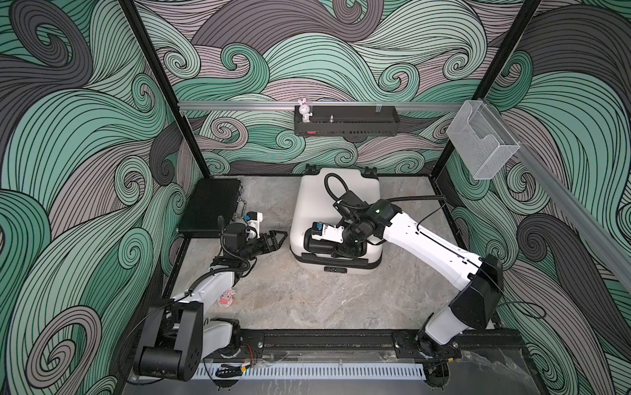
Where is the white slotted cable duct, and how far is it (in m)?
(413, 372), 0.709 m
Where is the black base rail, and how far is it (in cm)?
(270, 342), 76.2 cm
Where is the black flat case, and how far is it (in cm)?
(211, 208), 106.7 cm
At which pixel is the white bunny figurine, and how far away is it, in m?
(304, 109), 0.896 m
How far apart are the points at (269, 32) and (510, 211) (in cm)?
101.1
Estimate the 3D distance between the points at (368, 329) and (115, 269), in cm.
79.5
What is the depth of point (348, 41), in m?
0.811
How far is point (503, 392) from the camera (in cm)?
67.2
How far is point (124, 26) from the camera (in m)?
0.727
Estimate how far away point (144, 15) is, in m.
0.753
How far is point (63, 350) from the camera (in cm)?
54.4
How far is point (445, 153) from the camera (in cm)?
114.0
